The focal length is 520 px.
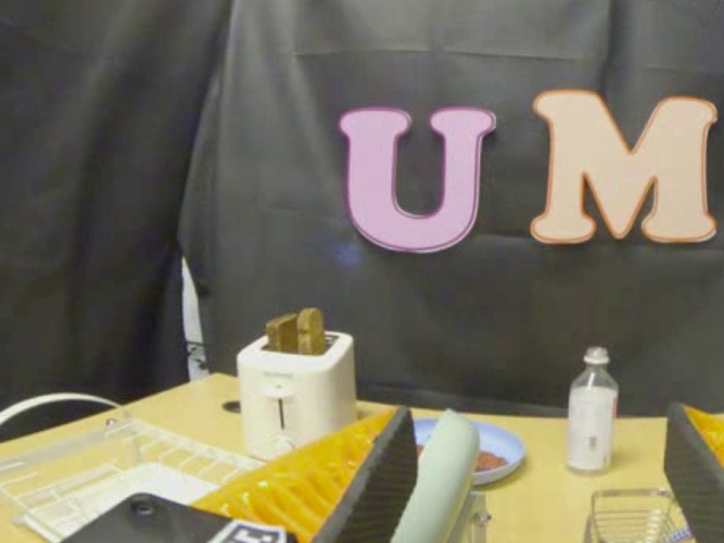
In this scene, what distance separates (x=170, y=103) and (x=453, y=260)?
0.690 metres

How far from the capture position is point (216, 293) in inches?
42.12

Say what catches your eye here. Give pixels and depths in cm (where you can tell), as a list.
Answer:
- small bottle (591, 413): 57.9 cm
- white toaster (295, 388): 60.2 cm
- blue plate (493, 444): 70.7 cm
- pale green plate (428, 518)
- white tray rack (86, 469)

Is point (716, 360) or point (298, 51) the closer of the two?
point (716, 360)

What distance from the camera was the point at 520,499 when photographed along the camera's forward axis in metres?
0.554

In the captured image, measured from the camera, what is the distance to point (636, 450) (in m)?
0.631

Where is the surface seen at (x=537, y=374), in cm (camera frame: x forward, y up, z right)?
(92.6, -22.9, 31.9)

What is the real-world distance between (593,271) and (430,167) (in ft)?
1.242

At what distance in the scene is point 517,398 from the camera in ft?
3.106

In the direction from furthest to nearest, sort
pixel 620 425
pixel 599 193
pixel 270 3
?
pixel 270 3 > pixel 599 193 > pixel 620 425

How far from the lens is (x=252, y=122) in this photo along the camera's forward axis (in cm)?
101.5

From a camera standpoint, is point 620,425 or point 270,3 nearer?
point 620,425

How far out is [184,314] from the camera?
45.06 inches

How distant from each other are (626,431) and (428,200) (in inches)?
23.05

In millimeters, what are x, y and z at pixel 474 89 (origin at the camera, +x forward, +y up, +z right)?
(907, 393, 197)

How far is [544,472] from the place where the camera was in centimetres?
61.4

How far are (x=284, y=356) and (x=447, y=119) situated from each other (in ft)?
1.934

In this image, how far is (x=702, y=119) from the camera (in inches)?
30.16
